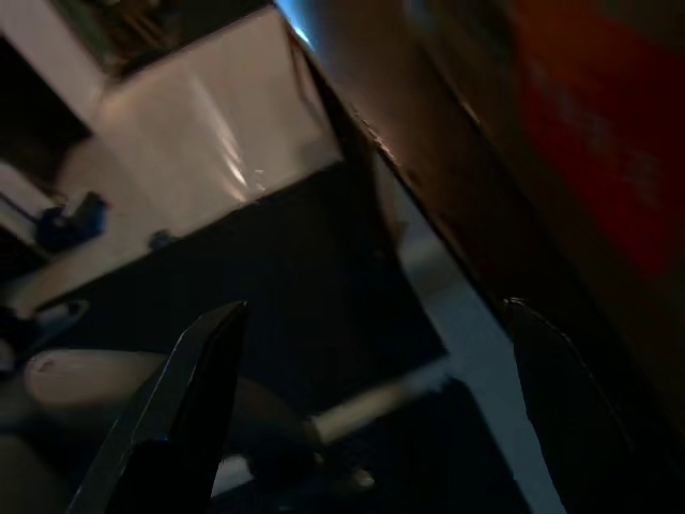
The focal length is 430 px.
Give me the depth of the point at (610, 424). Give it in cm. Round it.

About 7 cm.

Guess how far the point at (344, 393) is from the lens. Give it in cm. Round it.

Maybe 90 cm.

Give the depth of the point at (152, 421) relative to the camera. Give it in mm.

Maybe 69 mm.

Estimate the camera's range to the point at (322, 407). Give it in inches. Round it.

35 in.

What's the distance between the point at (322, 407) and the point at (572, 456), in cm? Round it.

That's roughly 86 cm.

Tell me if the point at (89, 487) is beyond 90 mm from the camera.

No

